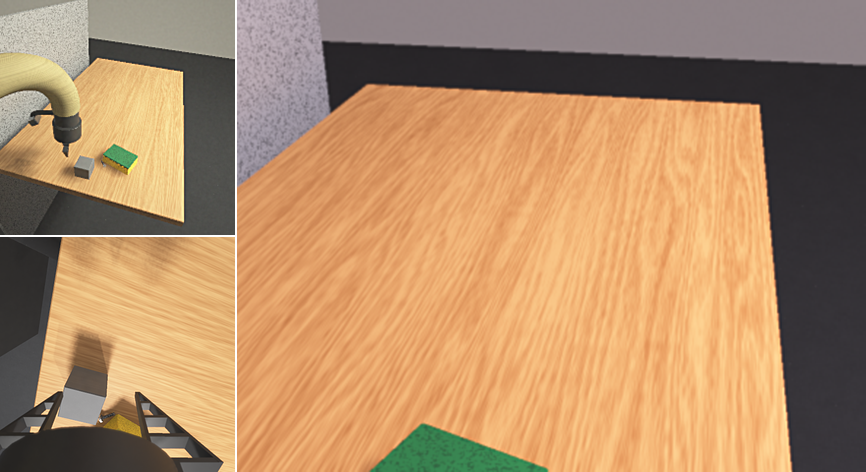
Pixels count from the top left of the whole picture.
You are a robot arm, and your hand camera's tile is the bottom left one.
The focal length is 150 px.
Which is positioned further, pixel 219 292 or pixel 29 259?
pixel 29 259

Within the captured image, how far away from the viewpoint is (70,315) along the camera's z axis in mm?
177

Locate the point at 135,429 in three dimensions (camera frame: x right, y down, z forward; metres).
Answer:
(0.030, 0.126, 0.245)

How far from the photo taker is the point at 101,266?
157mm

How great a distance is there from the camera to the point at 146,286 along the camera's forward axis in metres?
0.167

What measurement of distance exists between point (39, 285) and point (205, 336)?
96.8cm

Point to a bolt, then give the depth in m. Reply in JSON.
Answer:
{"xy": [105, 416], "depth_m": 0.240}

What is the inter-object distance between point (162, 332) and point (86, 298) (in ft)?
0.341

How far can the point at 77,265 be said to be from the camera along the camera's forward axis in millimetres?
156

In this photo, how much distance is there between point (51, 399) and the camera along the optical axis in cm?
11.3

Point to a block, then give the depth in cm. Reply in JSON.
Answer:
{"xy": [84, 395], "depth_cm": 16.7}

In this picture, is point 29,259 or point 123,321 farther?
point 29,259

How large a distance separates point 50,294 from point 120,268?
0.957 m

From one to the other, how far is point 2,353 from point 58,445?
0.863 metres

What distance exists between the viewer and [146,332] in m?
0.189

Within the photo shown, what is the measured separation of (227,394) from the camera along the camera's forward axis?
236mm

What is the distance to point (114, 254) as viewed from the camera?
15.3 cm

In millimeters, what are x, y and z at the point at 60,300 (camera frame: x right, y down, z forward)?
(-68, -64, 170)
